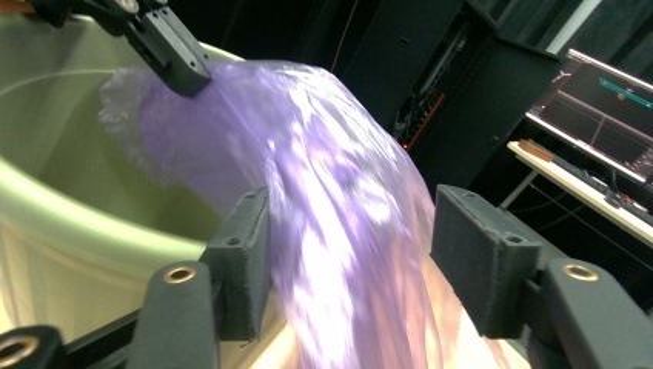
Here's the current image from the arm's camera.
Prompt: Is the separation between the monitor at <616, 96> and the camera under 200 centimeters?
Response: yes

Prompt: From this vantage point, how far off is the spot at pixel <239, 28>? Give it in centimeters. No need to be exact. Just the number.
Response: 132

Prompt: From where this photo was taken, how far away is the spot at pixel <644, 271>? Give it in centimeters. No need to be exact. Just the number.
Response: 158

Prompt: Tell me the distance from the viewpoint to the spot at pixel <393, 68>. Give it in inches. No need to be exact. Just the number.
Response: 61

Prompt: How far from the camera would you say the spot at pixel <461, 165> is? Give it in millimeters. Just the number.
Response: 1736

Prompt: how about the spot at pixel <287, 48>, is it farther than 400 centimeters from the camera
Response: no

